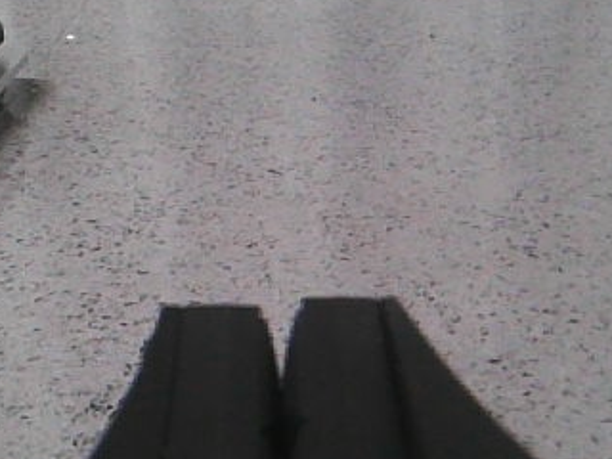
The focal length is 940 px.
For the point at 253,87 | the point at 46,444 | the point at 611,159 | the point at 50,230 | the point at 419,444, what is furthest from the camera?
the point at 253,87

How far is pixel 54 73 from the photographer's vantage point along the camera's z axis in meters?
0.45

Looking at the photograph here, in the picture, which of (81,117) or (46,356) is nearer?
(46,356)

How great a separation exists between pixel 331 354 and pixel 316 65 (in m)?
0.37

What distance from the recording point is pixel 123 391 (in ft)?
0.84

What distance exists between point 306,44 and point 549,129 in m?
0.15

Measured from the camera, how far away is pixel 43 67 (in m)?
0.46

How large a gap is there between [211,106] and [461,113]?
0.360 ft

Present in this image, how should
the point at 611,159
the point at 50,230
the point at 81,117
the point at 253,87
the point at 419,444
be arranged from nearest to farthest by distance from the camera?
the point at 419,444
the point at 50,230
the point at 611,159
the point at 81,117
the point at 253,87

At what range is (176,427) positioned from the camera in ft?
0.28

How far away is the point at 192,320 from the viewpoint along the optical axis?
0.10 metres

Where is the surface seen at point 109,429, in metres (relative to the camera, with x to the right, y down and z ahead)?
(-0.017, 0.017, 0.084)

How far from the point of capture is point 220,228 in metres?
0.33

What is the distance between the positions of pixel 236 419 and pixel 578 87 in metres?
0.37

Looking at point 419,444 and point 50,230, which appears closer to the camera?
point 419,444

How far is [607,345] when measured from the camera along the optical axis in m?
0.27

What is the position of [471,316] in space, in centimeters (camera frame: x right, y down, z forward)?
(4.8, 2.5, 28.2)

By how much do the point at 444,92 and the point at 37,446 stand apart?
25.4 cm

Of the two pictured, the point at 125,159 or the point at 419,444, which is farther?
the point at 125,159

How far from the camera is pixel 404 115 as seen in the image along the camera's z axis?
402mm

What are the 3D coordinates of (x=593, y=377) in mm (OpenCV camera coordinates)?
(75, 38, 259)

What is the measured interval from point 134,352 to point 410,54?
252 millimetres

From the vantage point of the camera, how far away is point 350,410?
0.09 m
